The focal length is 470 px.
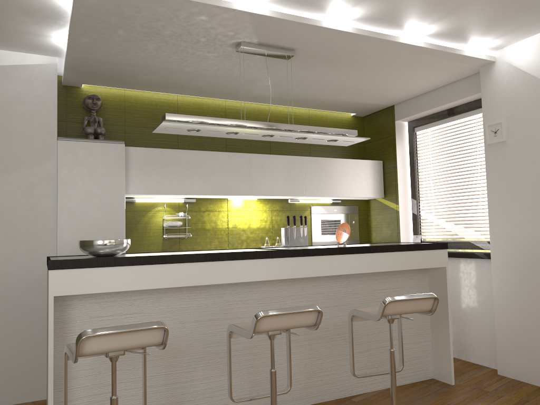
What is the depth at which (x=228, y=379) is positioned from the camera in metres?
2.68

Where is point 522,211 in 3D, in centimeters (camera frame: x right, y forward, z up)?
(204, 378, -7)

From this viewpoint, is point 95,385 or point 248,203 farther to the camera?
point 248,203

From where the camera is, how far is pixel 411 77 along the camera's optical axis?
14.4 feet

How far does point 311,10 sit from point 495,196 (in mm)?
2226

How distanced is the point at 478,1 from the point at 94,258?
9.65ft

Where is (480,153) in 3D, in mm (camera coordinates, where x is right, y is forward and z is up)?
(2026, 4508, 470)

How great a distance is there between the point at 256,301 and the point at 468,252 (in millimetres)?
2350

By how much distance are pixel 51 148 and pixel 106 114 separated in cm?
81

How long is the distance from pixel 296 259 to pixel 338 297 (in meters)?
0.60

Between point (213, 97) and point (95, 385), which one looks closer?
point (95, 385)

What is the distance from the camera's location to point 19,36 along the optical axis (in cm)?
346

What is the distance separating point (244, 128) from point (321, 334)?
1.61 metres

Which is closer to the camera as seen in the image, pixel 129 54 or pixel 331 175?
pixel 129 54

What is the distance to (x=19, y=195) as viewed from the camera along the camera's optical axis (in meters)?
3.68

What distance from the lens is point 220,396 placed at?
3.10 meters

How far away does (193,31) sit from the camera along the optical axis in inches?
129

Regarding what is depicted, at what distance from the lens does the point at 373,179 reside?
5395 mm

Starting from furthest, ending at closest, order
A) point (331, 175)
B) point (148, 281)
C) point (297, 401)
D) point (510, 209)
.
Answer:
point (331, 175) > point (510, 209) > point (297, 401) > point (148, 281)

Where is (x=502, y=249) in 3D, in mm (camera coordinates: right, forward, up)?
(1961, 3939, -393)

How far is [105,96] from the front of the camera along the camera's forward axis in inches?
176

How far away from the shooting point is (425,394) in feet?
11.6

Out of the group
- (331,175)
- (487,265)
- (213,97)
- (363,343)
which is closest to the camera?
(363,343)
